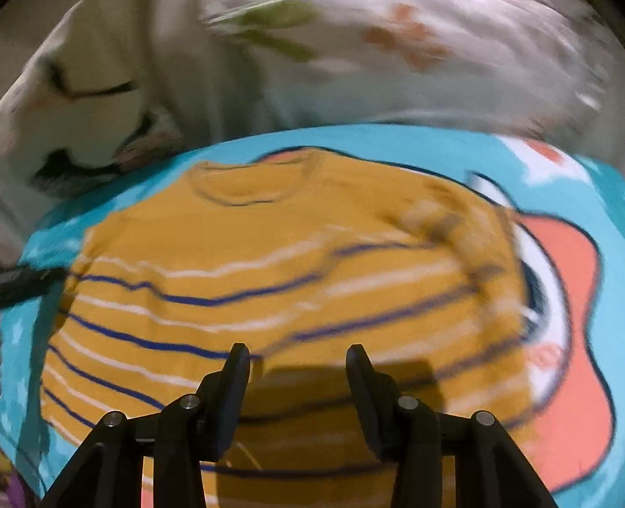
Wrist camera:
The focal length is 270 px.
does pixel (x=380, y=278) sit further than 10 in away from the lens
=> no
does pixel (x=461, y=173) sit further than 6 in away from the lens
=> yes
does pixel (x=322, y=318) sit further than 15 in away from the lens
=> no
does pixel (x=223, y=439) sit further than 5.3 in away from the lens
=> no
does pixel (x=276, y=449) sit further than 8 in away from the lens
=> no
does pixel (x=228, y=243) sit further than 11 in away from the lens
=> no
